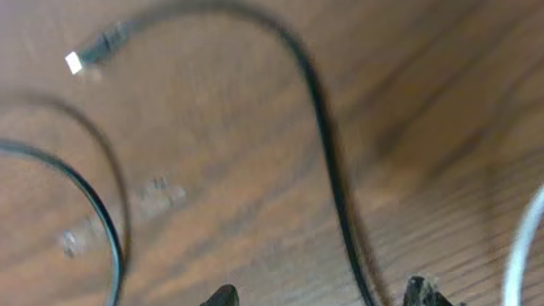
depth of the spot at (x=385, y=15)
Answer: 20.2 centimetres
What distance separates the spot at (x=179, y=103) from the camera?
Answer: 23.8 centimetres
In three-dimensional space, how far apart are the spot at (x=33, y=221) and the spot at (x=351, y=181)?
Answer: 19.3 centimetres
